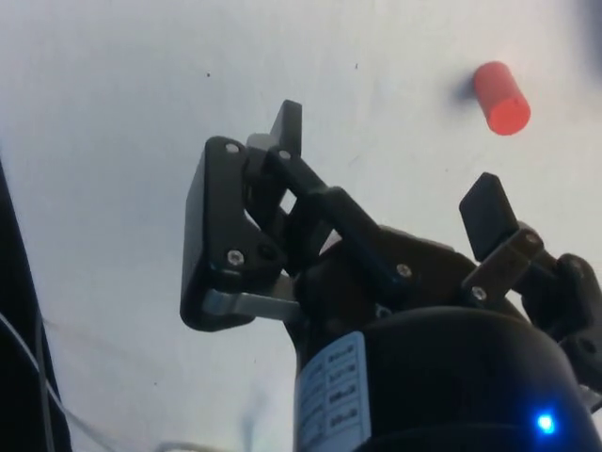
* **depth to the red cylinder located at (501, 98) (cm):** 39.0
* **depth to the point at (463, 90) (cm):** 44.5
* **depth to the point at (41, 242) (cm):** 55.3
